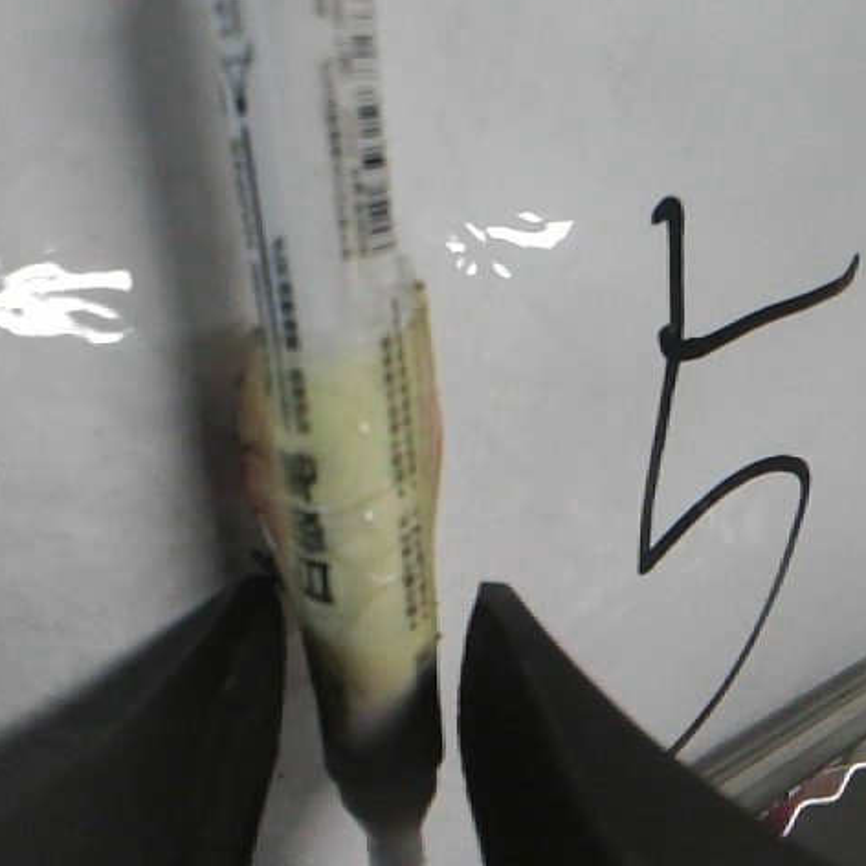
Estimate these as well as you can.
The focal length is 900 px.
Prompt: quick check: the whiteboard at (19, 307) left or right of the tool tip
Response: left

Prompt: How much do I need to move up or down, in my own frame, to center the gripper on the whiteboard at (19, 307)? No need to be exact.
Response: 4 centimetres up

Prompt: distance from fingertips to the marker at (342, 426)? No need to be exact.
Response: 3 centimetres

